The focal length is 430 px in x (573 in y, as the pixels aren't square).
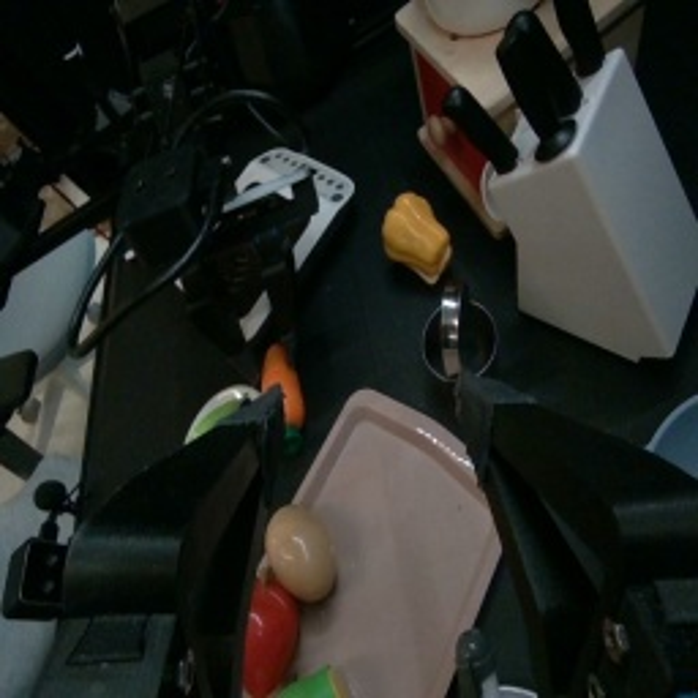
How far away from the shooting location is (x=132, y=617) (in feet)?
0.23

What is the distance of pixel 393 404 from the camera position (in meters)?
0.35

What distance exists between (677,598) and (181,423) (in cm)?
43.9

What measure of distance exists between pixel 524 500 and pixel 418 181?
0.38m

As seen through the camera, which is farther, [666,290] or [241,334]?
[241,334]

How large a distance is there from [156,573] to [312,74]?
57.1 cm

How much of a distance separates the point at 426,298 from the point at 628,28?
21.8 centimetres

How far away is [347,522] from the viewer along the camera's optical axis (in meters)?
0.34

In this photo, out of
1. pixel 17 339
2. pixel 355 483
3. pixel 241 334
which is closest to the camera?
pixel 355 483

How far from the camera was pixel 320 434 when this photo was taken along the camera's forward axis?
0.38m

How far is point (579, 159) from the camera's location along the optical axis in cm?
23.7

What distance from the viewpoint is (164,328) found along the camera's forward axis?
0.51m

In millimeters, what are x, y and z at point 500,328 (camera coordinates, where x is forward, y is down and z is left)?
(356, -11, -124)

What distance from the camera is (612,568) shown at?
73 millimetres

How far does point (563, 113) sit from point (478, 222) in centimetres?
16.3

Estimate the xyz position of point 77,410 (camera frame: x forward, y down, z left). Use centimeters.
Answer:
(148.7, 16.7, 95.8)

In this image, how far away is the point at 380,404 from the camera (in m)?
0.36

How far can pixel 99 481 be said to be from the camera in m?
0.45

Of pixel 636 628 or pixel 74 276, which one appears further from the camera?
pixel 74 276

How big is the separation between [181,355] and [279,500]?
199 mm

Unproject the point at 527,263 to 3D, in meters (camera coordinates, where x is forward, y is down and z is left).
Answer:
(0.311, -0.046, -0.129)

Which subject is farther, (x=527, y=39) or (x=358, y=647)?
(x=358, y=647)

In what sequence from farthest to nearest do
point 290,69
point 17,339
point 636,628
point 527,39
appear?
point 17,339, point 290,69, point 527,39, point 636,628
